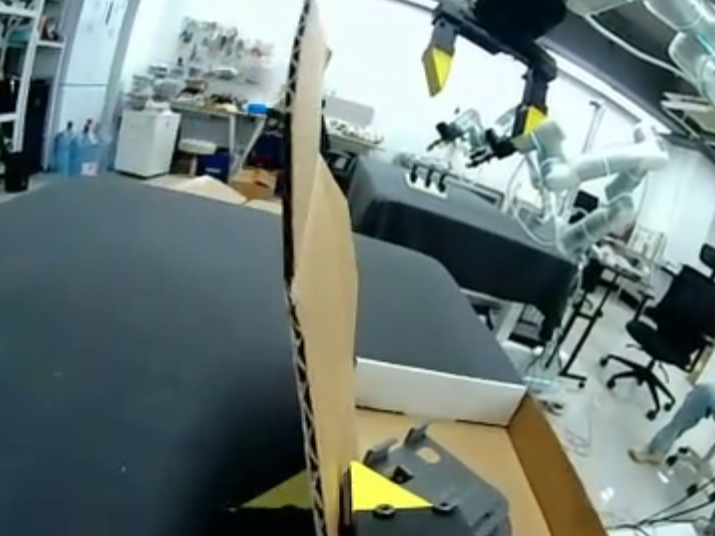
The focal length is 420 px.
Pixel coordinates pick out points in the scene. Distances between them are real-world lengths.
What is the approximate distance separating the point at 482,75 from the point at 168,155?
362.5 cm

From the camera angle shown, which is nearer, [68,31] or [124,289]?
[124,289]

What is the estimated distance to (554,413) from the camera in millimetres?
1888

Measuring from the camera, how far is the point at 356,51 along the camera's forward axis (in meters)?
4.435

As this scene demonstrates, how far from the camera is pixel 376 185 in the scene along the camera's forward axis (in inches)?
53.30

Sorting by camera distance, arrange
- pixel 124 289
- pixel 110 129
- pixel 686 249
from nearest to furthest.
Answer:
pixel 124 289
pixel 110 129
pixel 686 249

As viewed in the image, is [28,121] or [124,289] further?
[28,121]

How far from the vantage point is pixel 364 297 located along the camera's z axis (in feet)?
1.563

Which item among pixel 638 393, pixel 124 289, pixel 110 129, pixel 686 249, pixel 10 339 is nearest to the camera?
pixel 10 339

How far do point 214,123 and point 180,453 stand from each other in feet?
14.756

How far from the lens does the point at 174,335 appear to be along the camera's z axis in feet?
0.979

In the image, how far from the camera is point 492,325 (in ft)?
5.587

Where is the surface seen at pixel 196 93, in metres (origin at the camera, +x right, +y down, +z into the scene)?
(-1.792, -2.042, 4.294)

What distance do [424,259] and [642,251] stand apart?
20.129 feet

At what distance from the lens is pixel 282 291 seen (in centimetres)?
42.6

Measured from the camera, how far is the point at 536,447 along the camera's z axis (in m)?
0.265

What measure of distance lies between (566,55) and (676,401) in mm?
3830

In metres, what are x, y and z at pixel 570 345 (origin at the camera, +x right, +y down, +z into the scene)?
(1.494, 0.502, 2.653)

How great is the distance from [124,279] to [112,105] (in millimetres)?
4446

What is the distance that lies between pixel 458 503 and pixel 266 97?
493.4 cm

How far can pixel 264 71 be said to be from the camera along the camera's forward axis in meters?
4.428

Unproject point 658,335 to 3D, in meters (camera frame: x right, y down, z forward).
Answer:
(2.145, 0.408, 2.422)
